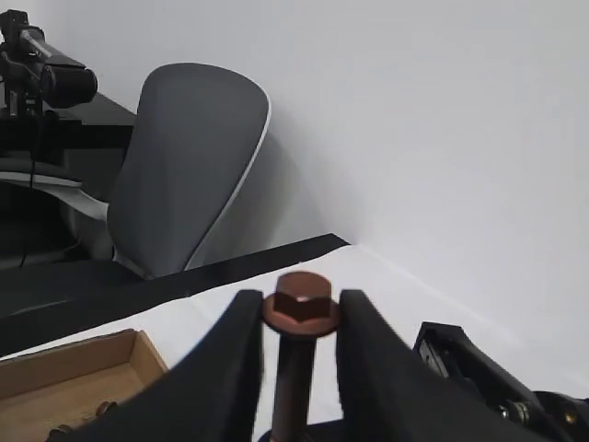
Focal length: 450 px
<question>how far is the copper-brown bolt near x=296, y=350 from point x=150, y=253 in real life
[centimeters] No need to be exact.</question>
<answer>Measured point to point, point x=150, y=253 and the copper-brown bolt near x=296, y=350 are 98 centimetres apart.</answer>
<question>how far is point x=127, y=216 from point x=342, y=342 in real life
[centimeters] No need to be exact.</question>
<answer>Measured point to point, point x=342, y=342 and point x=127, y=216 are 107 centimetres apart.</answer>
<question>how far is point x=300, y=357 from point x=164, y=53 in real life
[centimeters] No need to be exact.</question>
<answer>Measured point to point, point x=164, y=53 and point x=300, y=357 are 131 centimetres apart.</answer>
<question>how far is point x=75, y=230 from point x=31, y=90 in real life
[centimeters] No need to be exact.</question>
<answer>Measured point to point, point x=31, y=90 and point x=75, y=230 are 91 centimetres apart.</answer>
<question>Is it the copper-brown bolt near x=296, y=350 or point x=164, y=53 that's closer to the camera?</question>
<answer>From the camera's viewpoint, the closer of the copper-brown bolt near x=296, y=350 and point x=164, y=53 is the copper-brown bolt near x=296, y=350.</answer>
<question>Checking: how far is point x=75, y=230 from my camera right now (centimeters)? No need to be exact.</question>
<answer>Point x=75, y=230 appears at a camera distance of 185 centimetres.</answer>
